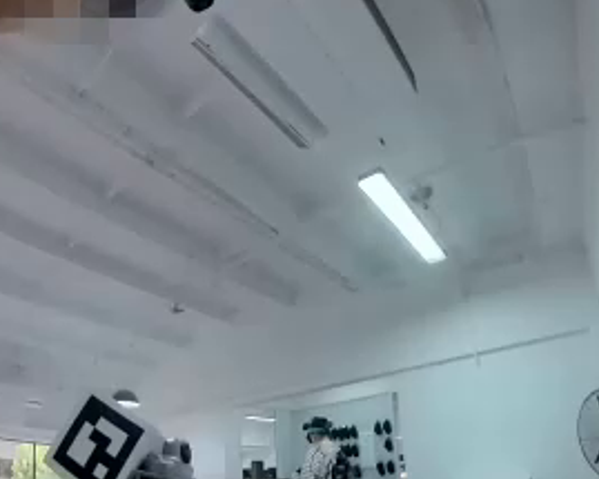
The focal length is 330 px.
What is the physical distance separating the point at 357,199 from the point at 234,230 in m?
1.377

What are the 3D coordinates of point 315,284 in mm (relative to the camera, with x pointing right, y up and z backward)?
(198, -597, -4794)

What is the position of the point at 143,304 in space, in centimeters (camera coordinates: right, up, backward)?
(-227.0, -79.6, -512.0)

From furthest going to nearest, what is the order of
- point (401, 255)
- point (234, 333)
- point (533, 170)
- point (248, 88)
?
point (234, 333)
point (401, 255)
point (533, 170)
point (248, 88)

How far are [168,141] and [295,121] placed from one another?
138.1cm

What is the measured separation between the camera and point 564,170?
2.213 metres

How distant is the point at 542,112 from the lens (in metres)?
1.959

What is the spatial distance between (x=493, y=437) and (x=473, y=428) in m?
0.235

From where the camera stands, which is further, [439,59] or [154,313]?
[154,313]

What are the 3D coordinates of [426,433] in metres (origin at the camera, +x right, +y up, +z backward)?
(1.216, -2.005, -2.959)

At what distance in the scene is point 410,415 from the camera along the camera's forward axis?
319.0 cm

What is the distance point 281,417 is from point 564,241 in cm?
441.9

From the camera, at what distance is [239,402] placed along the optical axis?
5172 mm

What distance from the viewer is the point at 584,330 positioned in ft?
7.637

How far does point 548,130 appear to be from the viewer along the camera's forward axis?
1966mm

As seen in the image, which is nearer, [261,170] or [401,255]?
[261,170]

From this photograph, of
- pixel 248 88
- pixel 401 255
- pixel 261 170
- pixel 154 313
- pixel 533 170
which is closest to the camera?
pixel 248 88

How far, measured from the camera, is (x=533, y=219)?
274.6cm

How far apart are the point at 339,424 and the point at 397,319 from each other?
5.093 ft

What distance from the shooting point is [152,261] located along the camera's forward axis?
14.343 ft

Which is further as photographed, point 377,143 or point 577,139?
point 377,143

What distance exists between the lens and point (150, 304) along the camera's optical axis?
5.096 meters

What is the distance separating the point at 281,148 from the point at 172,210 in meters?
1.380
